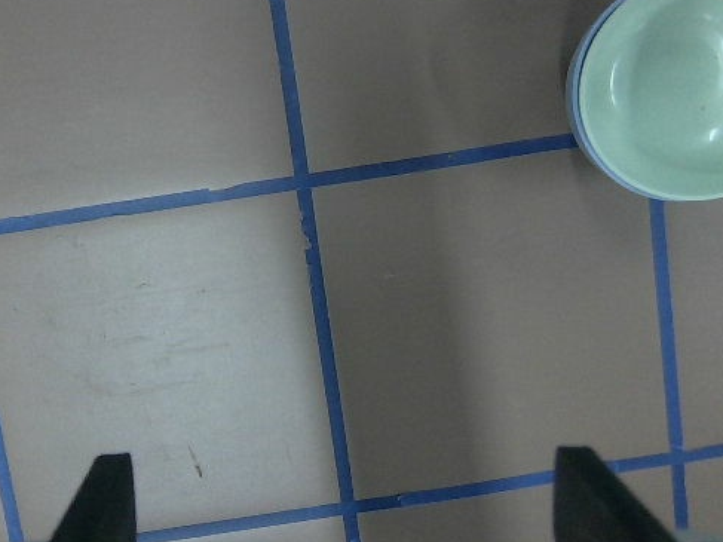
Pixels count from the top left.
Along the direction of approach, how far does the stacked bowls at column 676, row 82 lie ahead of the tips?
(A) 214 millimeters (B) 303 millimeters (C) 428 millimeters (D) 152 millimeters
B
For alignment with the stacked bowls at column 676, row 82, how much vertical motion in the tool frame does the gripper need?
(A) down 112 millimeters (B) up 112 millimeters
B
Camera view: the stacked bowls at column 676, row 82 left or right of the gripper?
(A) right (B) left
A
